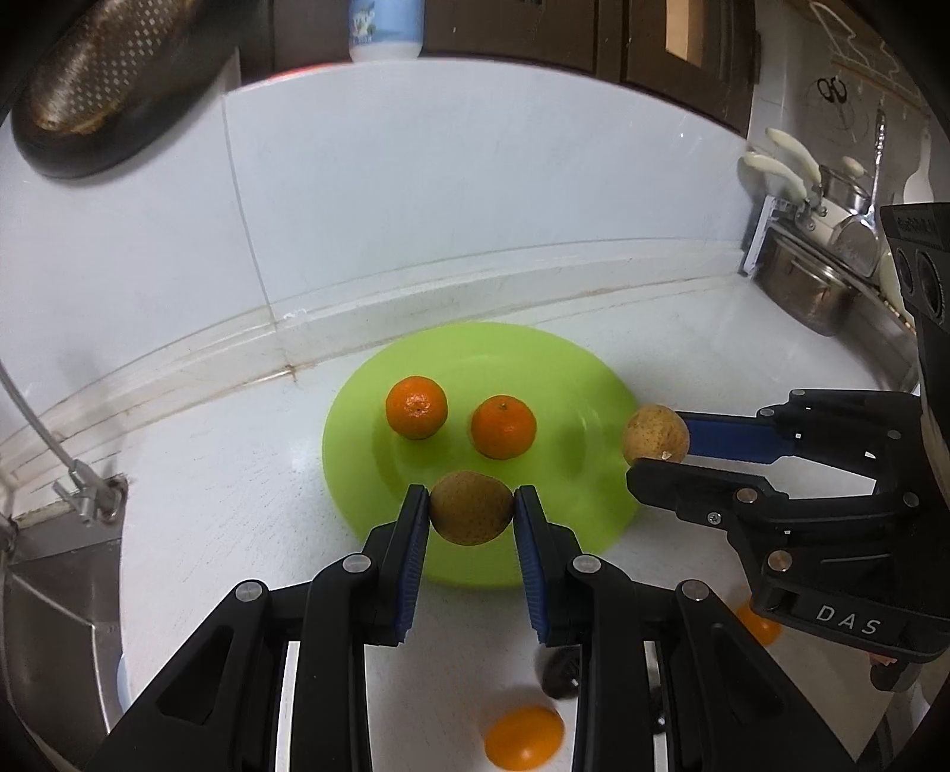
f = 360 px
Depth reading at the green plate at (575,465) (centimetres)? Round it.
23 cm.

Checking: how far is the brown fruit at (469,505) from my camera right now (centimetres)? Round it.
11 cm.

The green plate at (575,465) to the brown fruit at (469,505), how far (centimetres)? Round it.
14 cm.

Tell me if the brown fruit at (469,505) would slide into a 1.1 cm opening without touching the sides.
No.

